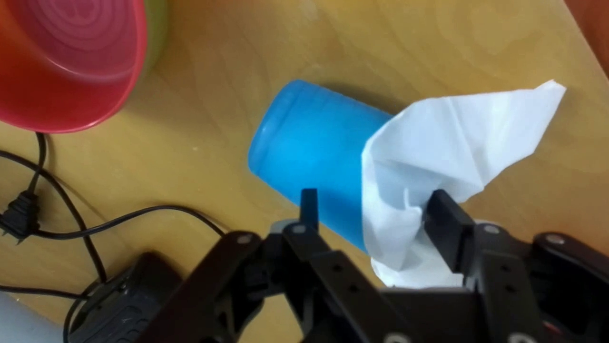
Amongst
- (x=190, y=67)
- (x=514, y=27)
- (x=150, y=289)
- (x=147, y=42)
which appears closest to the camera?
(x=147, y=42)

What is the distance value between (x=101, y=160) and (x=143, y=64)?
4.76 inches

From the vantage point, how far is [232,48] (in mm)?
201

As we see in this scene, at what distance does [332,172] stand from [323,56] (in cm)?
7.3

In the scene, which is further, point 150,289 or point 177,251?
point 177,251

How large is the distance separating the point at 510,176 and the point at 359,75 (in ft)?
0.39

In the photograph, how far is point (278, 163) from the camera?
0.586 feet

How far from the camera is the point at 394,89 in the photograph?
8.02 inches

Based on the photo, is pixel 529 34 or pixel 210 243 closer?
pixel 529 34

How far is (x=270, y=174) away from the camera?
7.26 inches

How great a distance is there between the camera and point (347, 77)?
203 millimetres

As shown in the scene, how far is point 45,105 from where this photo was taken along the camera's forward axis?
18.6 centimetres

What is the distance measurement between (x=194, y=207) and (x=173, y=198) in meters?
0.02

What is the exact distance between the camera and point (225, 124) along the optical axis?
22.5 centimetres

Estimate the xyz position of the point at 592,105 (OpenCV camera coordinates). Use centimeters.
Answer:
(16.2, -3.8, 19.8)

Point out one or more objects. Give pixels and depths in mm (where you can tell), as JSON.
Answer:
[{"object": "crumpled white tissue", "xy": [447, 138]}, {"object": "blue cup", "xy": [314, 147], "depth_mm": 170}]

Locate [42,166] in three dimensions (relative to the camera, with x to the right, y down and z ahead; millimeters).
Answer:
(-188, -5, 247)

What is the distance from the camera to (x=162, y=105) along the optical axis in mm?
222
